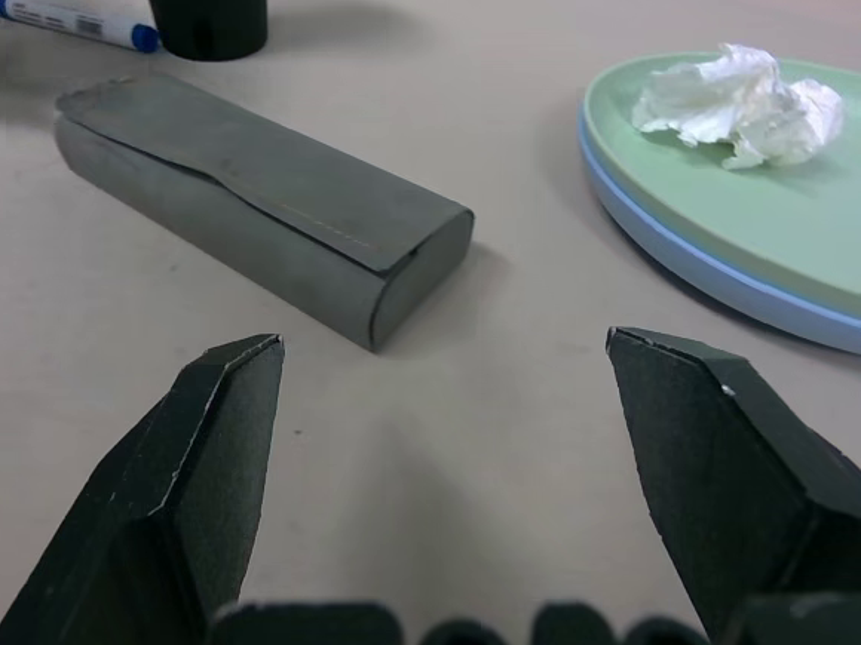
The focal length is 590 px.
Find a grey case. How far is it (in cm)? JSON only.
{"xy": [351, 242], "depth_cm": 16.4}
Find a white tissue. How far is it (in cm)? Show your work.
Location: (734, 98)
Opposite edges: (658, 71), (825, 144)
Size in the image = √((825 - 658)² + (144 - 71)²) = 182 px
Real size ≈ 6.8 cm
Distance from the camera = focal length × real size / size in the image = 590 × 6.8 / 182 = 22.0 cm
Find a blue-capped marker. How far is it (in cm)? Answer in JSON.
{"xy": [123, 31], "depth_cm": 29.8}
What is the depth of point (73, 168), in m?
0.223
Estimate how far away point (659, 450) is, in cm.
8.5
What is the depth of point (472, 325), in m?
0.186
